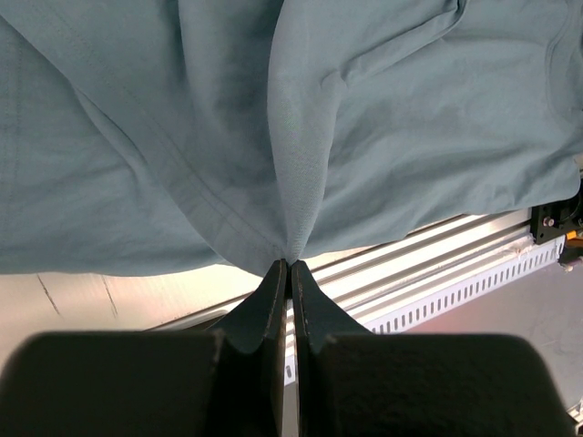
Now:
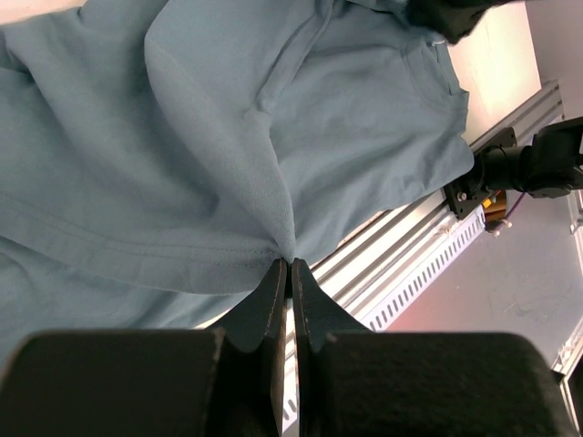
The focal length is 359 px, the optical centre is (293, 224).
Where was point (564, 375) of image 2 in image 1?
[577, 422]
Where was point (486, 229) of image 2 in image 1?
[559, 261]
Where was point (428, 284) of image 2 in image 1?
[477, 295]
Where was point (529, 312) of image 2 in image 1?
[568, 354]
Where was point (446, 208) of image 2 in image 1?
[526, 228]
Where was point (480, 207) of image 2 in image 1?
[563, 237]
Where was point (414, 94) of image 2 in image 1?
[543, 101]
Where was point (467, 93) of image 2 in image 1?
out of view
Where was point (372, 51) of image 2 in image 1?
[516, 43]
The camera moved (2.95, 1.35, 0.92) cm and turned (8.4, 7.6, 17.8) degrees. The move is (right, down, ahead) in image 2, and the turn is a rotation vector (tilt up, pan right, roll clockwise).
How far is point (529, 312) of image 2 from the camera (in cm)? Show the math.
Same point in image 1: (568, 354)
Lens distortion: small
Without the rotation = (568, 354) rotated by (-8.4, -7.6, -17.8) degrees = (542, 319)
Parallax in x = 542 - 529 = 13 px
Pixels from centre = 542 - 293 = 249 px
Depth = (focal length * move right - pixels from centre * move ahead) / parallax = (359 * 2.95 - 249 * 0.92) / 13 = (1059.05 - 229.08) / 13 = 829.97 / 13 = 63.8 cm
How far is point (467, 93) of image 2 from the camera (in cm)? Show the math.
Same point in image 1: out of view, so can't triangulate
Depth ~ 50.0 cm
